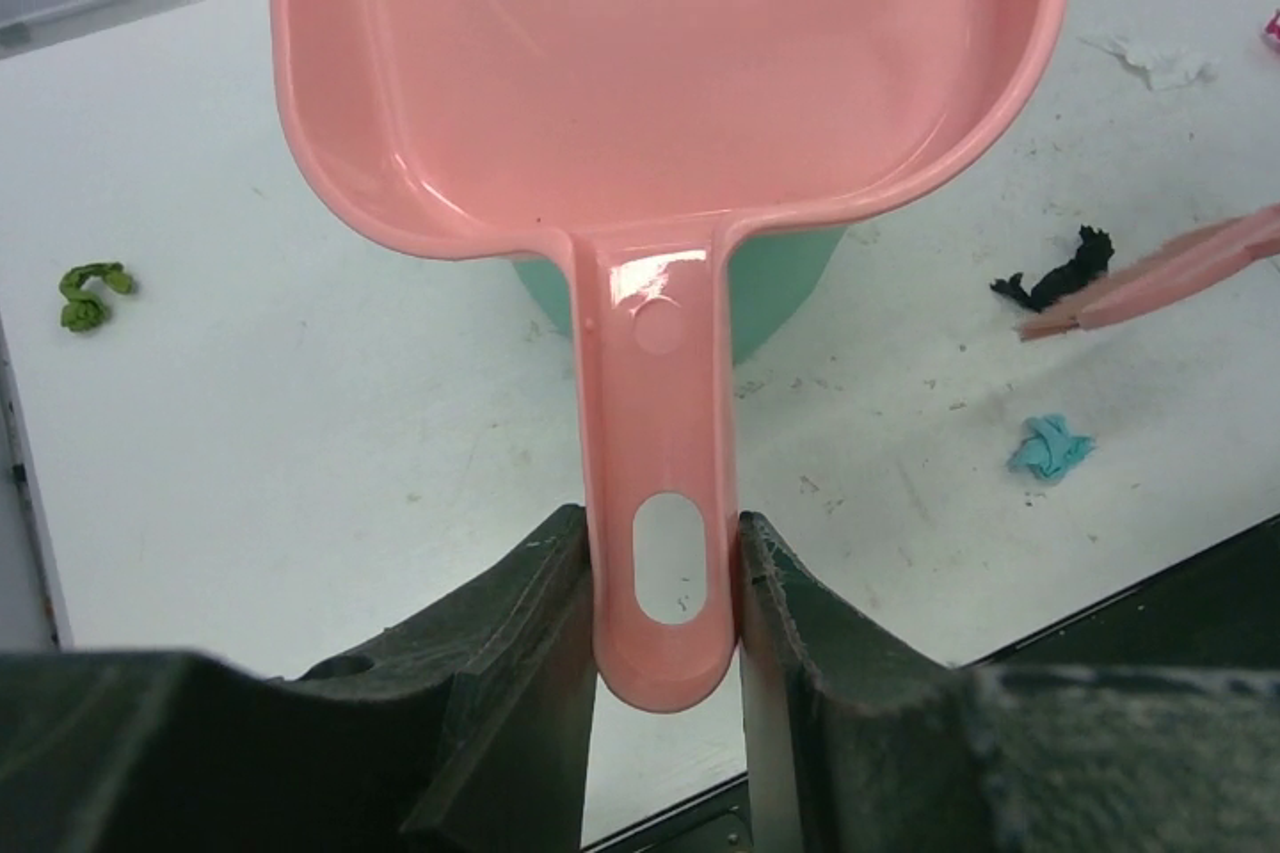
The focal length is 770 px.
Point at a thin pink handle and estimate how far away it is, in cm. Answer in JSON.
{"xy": [651, 288], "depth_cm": 13.2}
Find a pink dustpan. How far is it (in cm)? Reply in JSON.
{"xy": [600, 134], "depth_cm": 16.1}
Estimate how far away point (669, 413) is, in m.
0.133
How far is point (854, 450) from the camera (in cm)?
52.9
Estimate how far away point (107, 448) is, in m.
0.518
